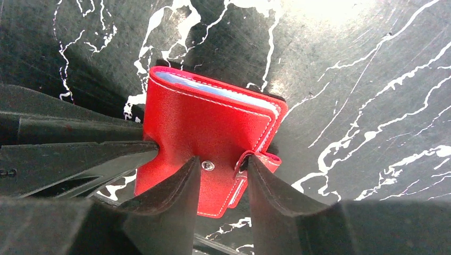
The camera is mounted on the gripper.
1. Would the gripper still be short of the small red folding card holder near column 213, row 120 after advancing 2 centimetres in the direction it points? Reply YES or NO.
NO
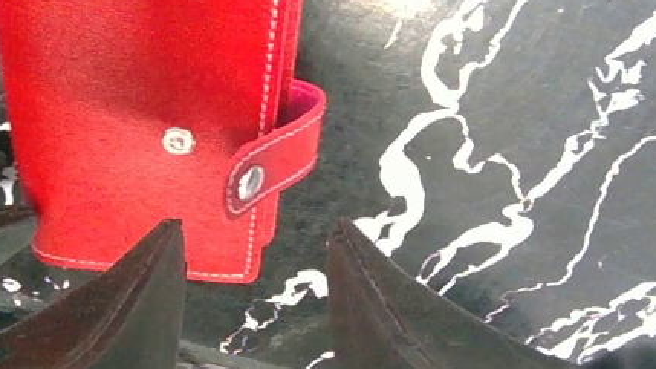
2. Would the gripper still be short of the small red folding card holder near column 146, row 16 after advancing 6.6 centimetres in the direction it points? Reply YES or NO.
NO
